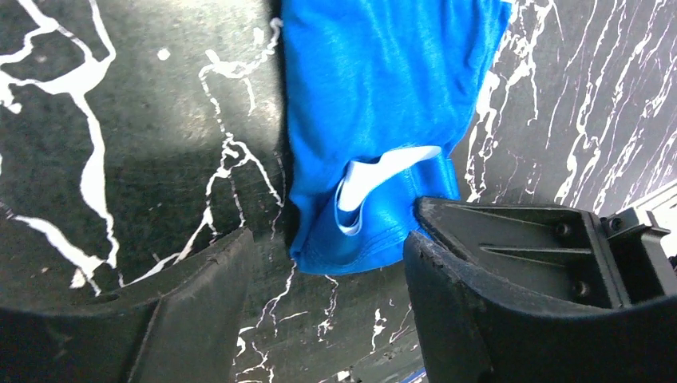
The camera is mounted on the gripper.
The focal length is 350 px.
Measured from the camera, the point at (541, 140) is 25.8 centimetres away.
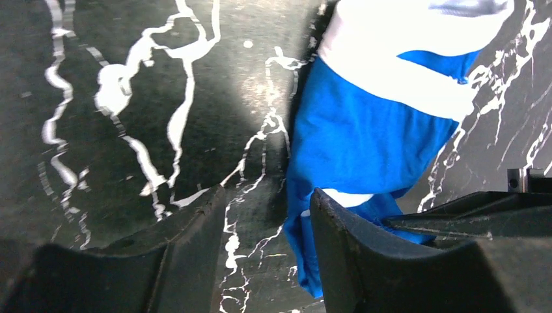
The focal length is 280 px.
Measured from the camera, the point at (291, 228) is 15.6 centimetres away.
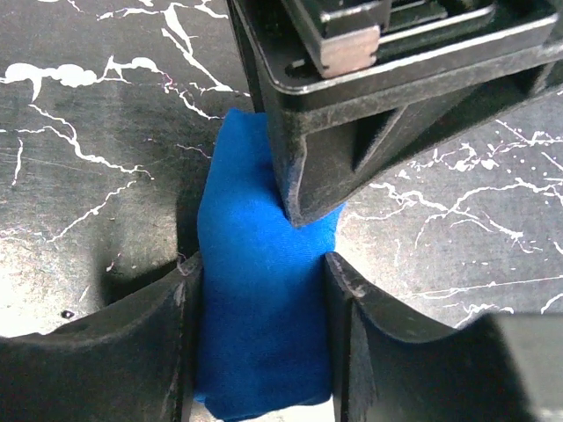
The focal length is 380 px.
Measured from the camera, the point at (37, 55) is 14.0 centimetres away.
